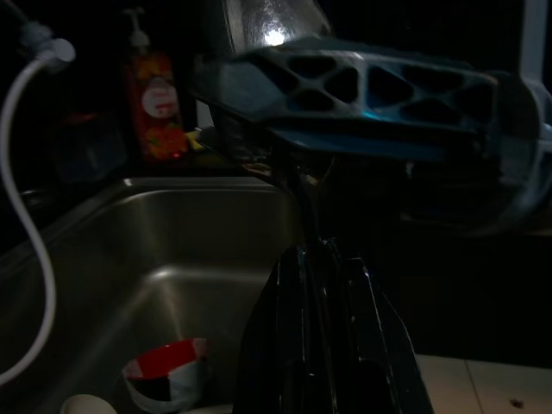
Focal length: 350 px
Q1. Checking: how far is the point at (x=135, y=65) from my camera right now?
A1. 23.7 inches

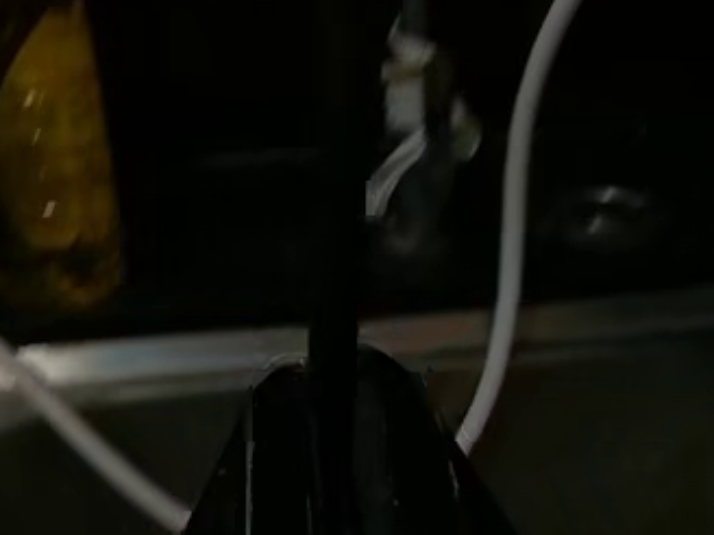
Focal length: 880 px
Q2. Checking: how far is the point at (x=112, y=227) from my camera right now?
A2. 18.0 inches

